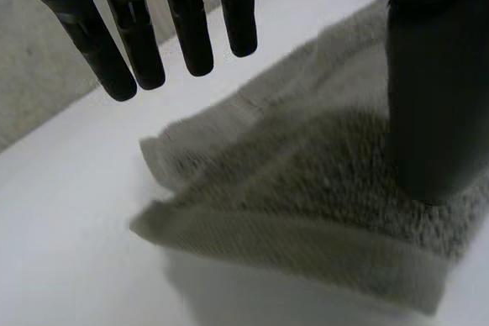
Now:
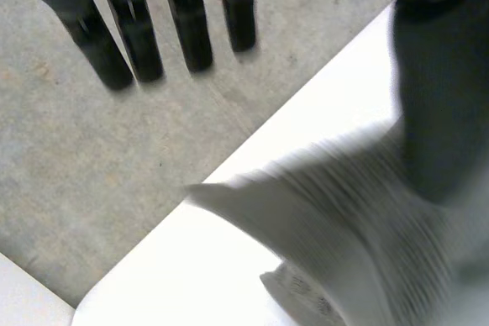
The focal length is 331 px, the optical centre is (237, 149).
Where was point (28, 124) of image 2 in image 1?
out of view
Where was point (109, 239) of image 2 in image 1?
out of view
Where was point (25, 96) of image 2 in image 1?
out of view
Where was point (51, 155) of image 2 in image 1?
out of view
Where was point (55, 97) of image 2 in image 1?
out of view
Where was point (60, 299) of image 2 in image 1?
out of view
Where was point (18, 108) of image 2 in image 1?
out of view
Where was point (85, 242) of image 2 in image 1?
out of view
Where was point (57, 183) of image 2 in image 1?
out of view
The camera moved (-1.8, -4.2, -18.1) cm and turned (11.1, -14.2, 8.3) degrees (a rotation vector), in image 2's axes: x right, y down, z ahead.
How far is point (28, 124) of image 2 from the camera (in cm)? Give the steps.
In image 1: out of view, so can't triangulate
Depth by eye ≈ 67.5 cm
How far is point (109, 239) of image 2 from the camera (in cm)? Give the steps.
In image 1: out of view, so can't triangulate
Depth by eye ≈ 74.8 cm
